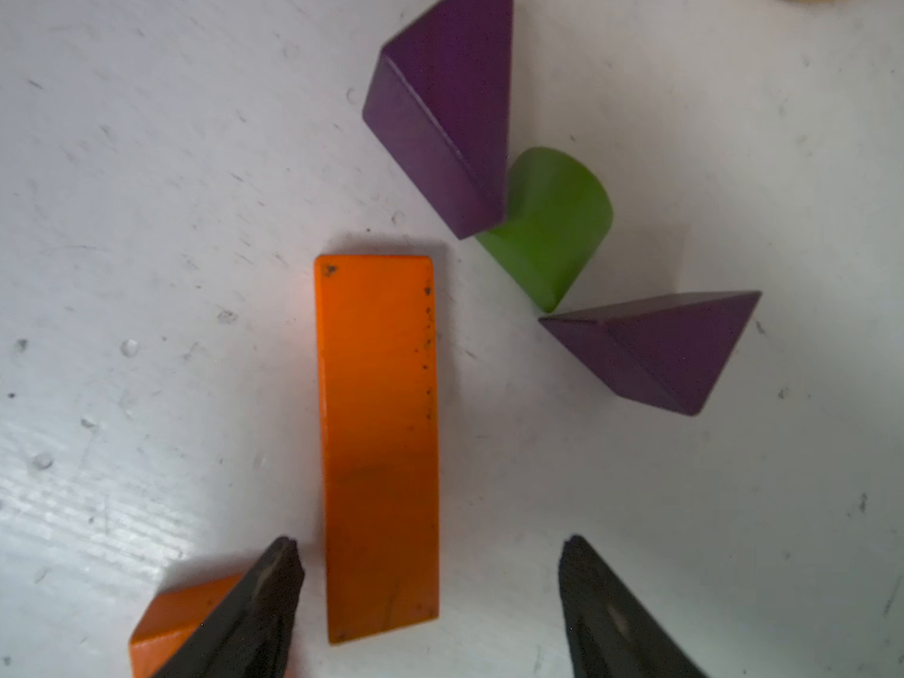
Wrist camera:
[request] From this camera angle, which side of the purple triangles should you avoid searching to find the orange block seen at (378, 409): right or left?
a. right
b. left
[reply] a. right
[request] Would it be wrong to deny that the orange block seen at (378, 409) is to the right of the purple triangles, from the camera's perspective?
a. no
b. yes
[reply] a. no
